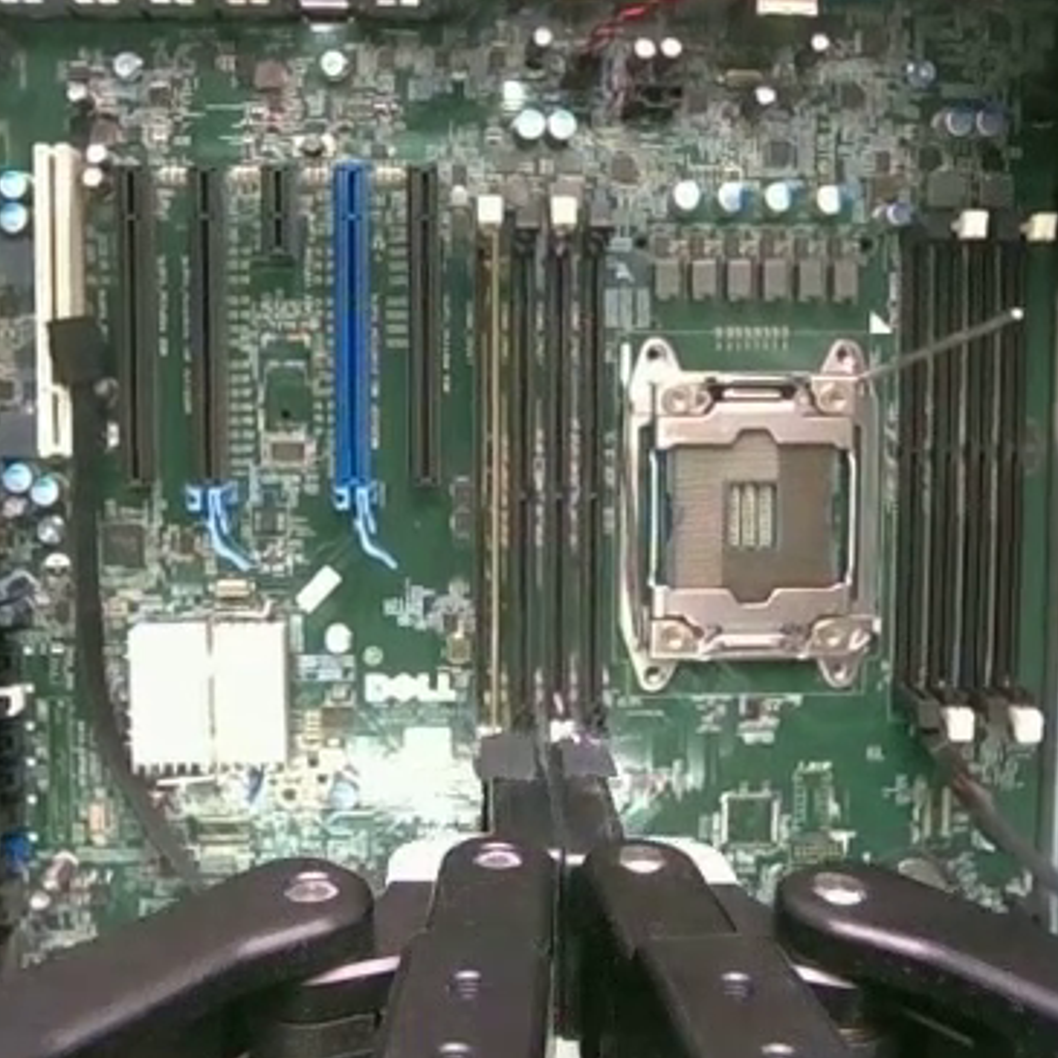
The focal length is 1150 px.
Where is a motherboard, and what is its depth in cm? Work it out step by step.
Pixel: (581, 375)
Edge pixels: (0, 479), (1048, 422)
Size in pixels = √((1048 - 0)² + (479 - 422)²) = 1050 px
Real size ≈ 30.4 cm
Depth = focal length × real size / size in pixels = 1150 × 30.4 / 1050 = 33.3 cm
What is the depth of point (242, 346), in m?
0.328
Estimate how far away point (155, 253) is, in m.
0.323
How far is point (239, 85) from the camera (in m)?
0.325
